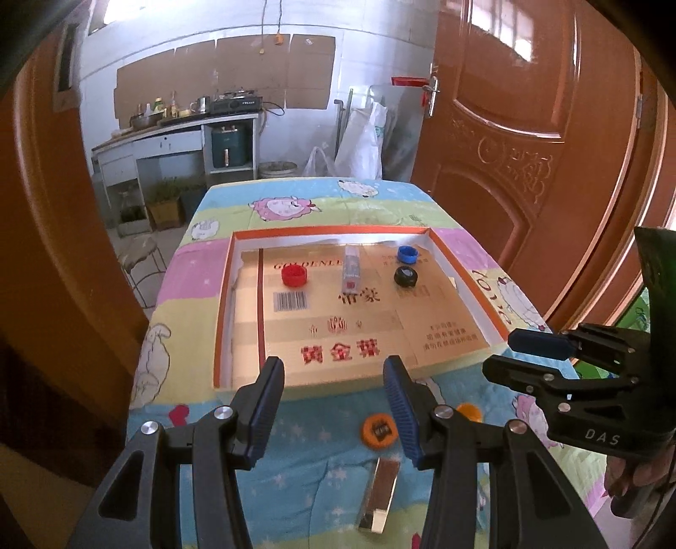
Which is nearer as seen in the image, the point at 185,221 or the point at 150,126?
the point at 150,126

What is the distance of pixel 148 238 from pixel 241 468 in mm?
1328

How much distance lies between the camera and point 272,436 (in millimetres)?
181

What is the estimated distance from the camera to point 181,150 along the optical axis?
1.203 metres

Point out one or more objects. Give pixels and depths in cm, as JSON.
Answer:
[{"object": "cartoon-sheep cloth", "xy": [296, 473], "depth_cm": 16.1}, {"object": "gold box", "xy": [379, 494], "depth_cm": 14.2}]

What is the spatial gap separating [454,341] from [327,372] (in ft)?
0.480

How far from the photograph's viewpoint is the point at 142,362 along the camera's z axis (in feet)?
0.659

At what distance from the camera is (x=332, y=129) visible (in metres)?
1.744

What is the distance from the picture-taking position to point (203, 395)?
195mm

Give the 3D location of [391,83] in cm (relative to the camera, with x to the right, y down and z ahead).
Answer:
(44.7, -171.4, 154.8)

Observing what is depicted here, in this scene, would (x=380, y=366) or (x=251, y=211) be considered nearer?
(x=380, y=366)

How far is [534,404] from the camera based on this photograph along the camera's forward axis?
8.20 inches

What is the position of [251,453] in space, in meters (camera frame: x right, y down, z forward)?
(-0.025, 0.048, 0.065)

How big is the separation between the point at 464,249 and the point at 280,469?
0.432 metres

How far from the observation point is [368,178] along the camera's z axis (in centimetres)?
136.6

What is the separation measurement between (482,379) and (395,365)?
0.185 metres

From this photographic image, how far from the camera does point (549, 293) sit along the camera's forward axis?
1.638 ft
